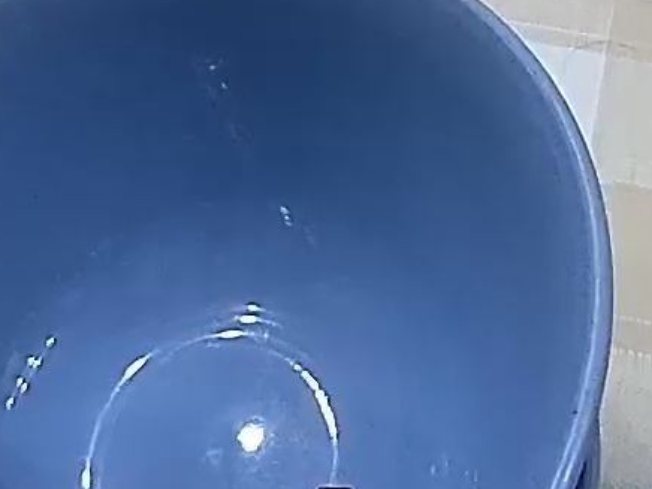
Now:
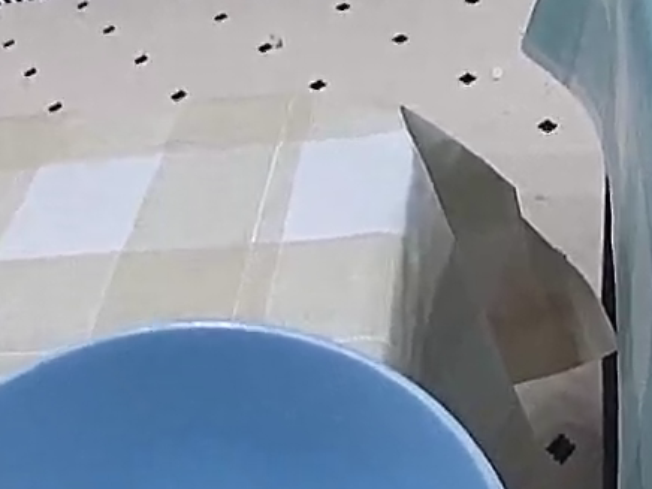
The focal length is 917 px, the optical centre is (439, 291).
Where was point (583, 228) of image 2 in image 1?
out of view
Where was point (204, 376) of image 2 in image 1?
out of view
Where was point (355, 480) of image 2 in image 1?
out of view
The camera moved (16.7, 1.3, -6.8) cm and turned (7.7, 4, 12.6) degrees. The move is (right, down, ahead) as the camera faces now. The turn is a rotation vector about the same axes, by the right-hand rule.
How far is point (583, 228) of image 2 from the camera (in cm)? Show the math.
Match in image 1: out of view, so can't triangulate
Depth ~ 93.3 cm
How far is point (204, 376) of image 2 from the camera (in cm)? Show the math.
Match in image 1: out of view, so can't triangulate
Depth ~ 23.6 cm
